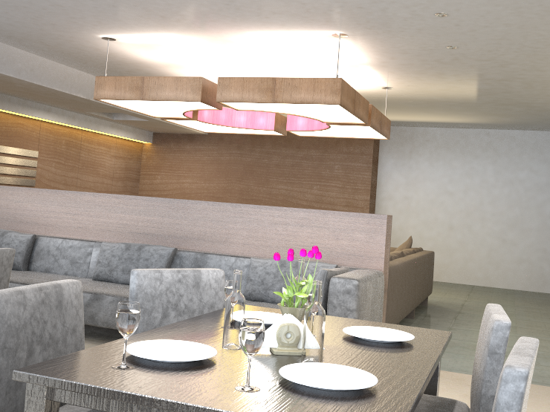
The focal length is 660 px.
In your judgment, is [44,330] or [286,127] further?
[286,127]

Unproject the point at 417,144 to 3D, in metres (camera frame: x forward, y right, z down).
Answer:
(10.83, 2.36, -1.02)

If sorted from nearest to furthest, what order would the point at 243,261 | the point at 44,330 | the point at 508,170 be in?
the point at 44,330
the point at 243,261
the point at 508,170

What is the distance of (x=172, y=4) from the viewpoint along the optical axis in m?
5.00

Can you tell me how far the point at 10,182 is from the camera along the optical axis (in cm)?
890

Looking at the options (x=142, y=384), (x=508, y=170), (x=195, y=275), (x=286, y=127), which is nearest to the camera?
(x=142, y=384)

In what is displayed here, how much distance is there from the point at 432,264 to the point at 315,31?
11.0 ft

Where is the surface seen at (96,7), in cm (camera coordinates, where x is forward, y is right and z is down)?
(522, -144, -161)

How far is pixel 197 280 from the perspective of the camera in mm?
2371

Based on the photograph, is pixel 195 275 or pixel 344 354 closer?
pixel 344 354

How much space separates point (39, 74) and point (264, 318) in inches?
241

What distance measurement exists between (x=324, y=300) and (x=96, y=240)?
2.17m

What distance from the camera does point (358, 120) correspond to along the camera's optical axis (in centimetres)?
638

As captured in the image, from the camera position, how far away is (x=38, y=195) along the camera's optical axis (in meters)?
5.60

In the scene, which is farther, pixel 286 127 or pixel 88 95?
pixel 88 95

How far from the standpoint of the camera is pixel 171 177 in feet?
38.7

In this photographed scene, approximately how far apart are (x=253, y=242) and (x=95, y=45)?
9.99 ft

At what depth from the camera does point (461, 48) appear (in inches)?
222

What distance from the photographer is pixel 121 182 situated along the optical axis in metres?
11.5

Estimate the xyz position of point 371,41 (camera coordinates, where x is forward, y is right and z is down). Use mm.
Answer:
(5639, 846, -1431)

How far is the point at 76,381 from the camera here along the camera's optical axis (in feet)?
4.34

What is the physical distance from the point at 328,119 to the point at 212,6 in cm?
192

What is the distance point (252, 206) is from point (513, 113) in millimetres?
5241
